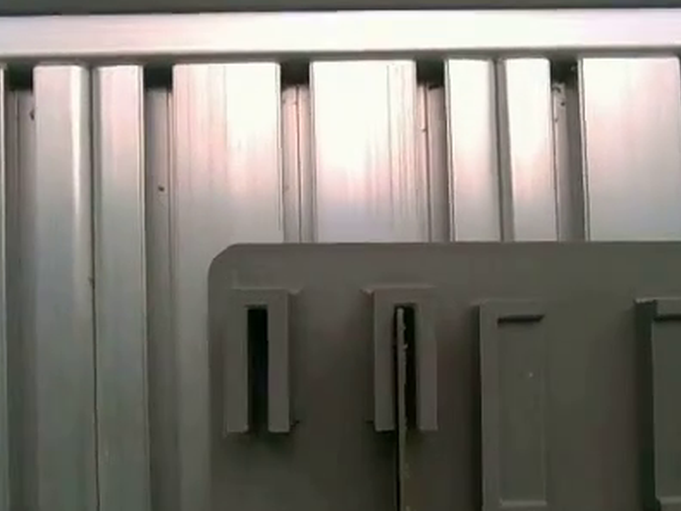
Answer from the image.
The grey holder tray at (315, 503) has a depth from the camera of 7.1 in.
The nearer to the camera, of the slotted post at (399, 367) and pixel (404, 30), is the slotted post at (399, 367).
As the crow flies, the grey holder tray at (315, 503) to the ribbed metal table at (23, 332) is 3.8 in.
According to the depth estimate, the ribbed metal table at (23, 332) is 7.8 in from the camera.
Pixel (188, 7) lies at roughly 8.4 in from the camera.
